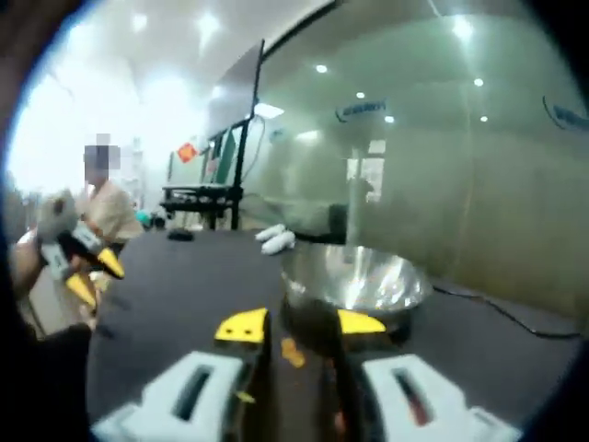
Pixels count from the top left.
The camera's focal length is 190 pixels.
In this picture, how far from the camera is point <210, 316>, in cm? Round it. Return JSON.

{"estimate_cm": 22}

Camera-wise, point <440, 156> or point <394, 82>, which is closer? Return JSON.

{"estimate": "point <440, 156>"}

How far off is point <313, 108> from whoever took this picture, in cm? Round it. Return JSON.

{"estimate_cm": 82}

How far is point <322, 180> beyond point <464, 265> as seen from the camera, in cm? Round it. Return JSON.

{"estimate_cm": 44}

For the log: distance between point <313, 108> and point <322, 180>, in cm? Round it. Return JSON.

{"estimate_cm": 37}

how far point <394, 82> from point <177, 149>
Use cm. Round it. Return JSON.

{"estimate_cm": 385}

